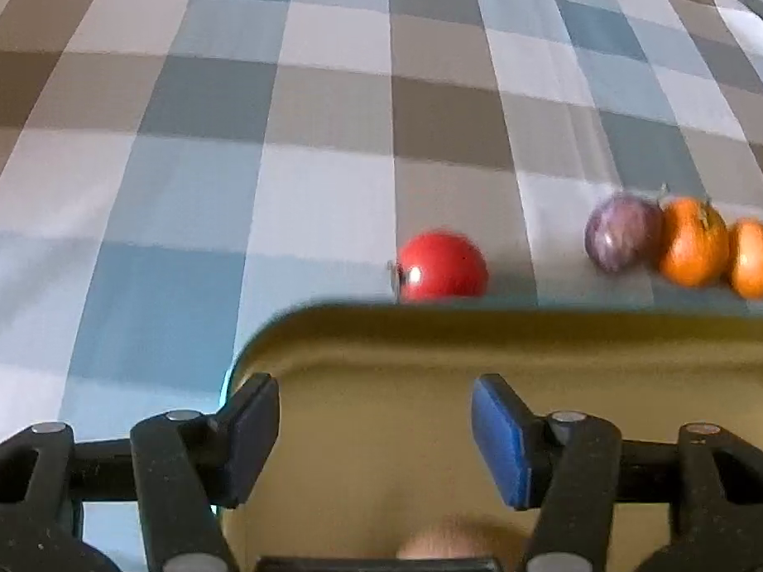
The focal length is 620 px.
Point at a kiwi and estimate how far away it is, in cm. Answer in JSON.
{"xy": [442, 542], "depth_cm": 16.4}
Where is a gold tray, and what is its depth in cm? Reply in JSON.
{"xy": [665, 358], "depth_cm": 24.9}
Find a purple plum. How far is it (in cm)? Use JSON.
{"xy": [621, 232], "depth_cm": 26.1}
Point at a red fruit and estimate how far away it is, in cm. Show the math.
Pixel: (443, 265)
Endpoints: (395, 269), (485, 260)
Span in pixels = sqrt((485 - 395)**2 + (269 - 260)**2) = 90 px
Actual span ~ 3.5 cm
Distance = focal length * actual span / span in pixels = 620 * 3.5 / 90 = 24.1 cm
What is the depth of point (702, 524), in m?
0.063
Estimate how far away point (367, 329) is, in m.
0.219
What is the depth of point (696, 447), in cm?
8.5
